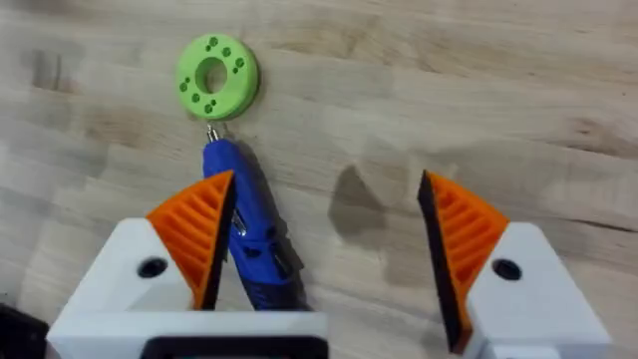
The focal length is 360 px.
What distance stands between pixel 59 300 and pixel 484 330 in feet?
1.643

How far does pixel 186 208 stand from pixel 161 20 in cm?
36.8

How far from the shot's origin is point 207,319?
76 millimetres

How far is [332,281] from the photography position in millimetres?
362

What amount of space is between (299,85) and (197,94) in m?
0.104

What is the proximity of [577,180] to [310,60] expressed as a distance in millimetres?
269

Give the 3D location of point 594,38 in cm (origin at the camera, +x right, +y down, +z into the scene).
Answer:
(23.6, -11.8, 31.6)

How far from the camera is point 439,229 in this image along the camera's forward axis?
0.123m

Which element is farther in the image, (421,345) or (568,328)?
(421,345)

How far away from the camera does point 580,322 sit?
8.3 centimetres

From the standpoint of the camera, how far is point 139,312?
78mm

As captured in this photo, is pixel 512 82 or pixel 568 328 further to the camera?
pixel 512 82

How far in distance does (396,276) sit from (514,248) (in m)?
0.259

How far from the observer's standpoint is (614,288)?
0.314 metres

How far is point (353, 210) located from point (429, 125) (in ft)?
0.357

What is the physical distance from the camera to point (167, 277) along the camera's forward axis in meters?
0.089

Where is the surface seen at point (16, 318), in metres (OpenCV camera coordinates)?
(-0.362, 0.170, 0.429)

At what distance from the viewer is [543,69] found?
0.324m

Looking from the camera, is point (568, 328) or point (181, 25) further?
point (181, 25)

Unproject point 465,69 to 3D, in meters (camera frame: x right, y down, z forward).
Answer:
(0.131, -0.097, 0.337)

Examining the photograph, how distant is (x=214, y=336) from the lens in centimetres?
7.3
